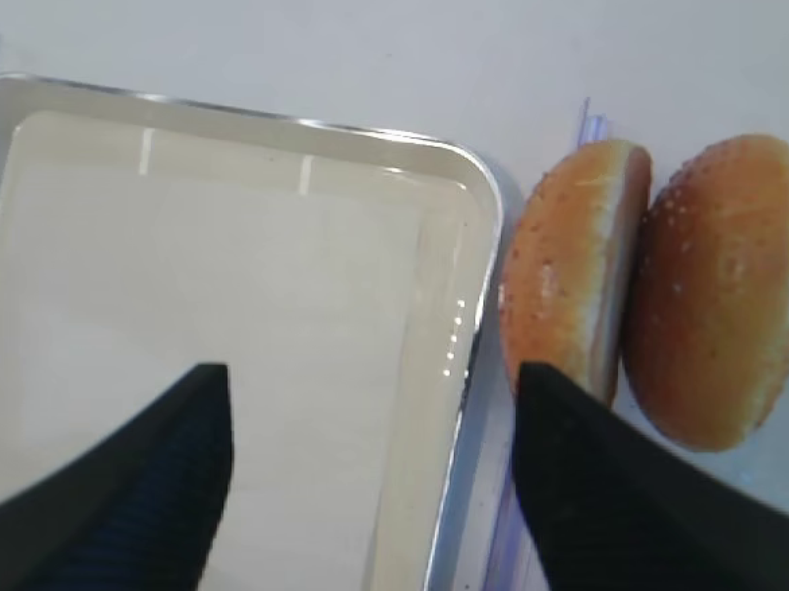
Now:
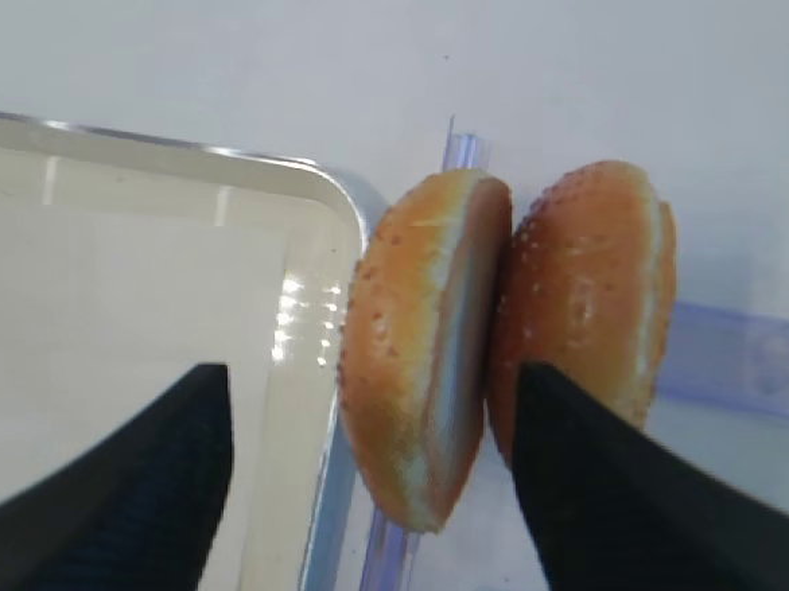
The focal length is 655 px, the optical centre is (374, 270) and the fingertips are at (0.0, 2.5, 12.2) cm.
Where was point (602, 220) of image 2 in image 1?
[751, 184]
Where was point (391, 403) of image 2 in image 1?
[560, 337]
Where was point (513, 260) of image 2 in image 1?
[657, 225]
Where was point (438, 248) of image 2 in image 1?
[602, 204]
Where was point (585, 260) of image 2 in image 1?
[735, 220]
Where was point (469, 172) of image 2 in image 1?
[621, 141]
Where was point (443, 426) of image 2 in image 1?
[602, 365]
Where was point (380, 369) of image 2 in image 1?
[551, 307]
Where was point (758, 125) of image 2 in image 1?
out of view
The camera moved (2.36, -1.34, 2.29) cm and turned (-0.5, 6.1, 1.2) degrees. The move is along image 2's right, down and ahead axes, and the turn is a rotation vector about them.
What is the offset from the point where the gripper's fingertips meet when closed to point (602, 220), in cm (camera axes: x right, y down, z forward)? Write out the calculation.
In image 1: (751, 184)
Lens distortion: small
With the camera's turn undone = (751, 184) rotated by (0.5, -6.1, -1.2) degrees = (662, 176)
Parallax in x = 662 - 602 = 60 px
Pixels from centre = 662 - 374 = 288 px
Depth = (focal length * move right - pixels from centre * move ahead) / parallax = (655 * 2.36 - 288 * 2.29) / 60 = (1545.8 - 659.52) / 60 = 886.28 / 60 = 14.8 cm
Right of the camera = (x - centre x) * depth / focal length = (602 - 374) * 14.8 / 655 = 5.2 cm
Down from the camera = (y - centre y) * depth / focal length = (220 - 270) * 14.8 / 655 = -1.1 cm
From the fingertips = (right, down, depth) - fingertips = (5.2, -1.1, 14.8) - (0.0, 2.5, 12.2) = (5.2, -3.6, 2.6) cm
If I closed now, would that point be between the fingertips? no
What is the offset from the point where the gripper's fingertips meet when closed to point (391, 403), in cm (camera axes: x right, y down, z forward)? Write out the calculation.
In image 1: (560, 337)
Lens distortion: small
With the camera's turn undone = (560, 337) rotated by (0.5, -6.1, -1.2) degrees = (488, 327)
Parallax in x = 488 - 391 = 97 px
Pixels from centre = 488 - 374 = 114 px
Depth = (focal length * move right - pixels from centre * move ahead) / parallax = (655 * 2.36 - 114 * 2.29) / 97 = (1545.8 - 261.06) / 97 = 1284.74 / 97 = 13.2 cm
Right of the camera = (x - centre x) * depth / focal length = (391 - 374) * 13.2 / 655 = 0.3 cm
Down from the camera = (y - centre y) * depth / focal length = (403 - 270) * 13.2 / 655 = 2.7 cm
From the fingertips = (right, down, depth) - fingertips = (0.3, 2.7, 13.2) - (0.0, 2.5, 12.2) = (0.3, 0.2, 1.0) cm
If I closed now, would that point be between the fingertips? maybe
